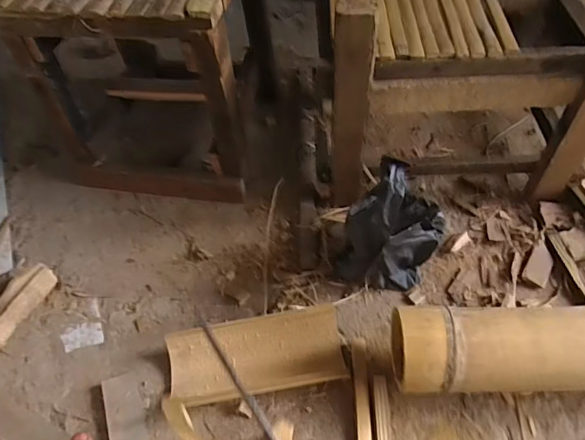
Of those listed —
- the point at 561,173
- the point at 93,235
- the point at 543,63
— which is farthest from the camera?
the point at 93,235

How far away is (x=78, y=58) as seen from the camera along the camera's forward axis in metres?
1.386

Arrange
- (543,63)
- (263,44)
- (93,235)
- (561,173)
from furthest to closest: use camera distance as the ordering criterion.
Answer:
(263,44) → (93,235) → (561,173) → (543,63)

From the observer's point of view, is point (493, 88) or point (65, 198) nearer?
point (493, 88)

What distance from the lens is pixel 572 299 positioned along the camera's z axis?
811mm

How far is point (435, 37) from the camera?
29.71 inches

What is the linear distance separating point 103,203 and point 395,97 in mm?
660

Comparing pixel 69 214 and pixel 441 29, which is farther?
pixel 69 214

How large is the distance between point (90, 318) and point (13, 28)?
1.664ft

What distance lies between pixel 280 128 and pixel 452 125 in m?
0.399

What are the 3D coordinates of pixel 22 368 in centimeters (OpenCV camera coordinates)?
(-45.7, 25.0, 80.5)

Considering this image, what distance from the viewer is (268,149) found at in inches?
42.84

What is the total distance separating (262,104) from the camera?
1.175 m

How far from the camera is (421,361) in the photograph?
0.635 m

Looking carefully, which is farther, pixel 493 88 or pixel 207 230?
pixel 207 230

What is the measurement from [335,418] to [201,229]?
0.456 metres

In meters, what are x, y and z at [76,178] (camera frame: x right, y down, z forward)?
(-0.465, -0.090, 1.026)

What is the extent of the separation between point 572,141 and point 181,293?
735mm

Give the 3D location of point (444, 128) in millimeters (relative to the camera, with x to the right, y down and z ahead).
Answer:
(352, -211, 1101)

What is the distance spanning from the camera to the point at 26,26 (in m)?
0.785

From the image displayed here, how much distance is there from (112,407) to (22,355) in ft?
0.695

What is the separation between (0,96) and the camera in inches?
52.49

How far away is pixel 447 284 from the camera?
854mm
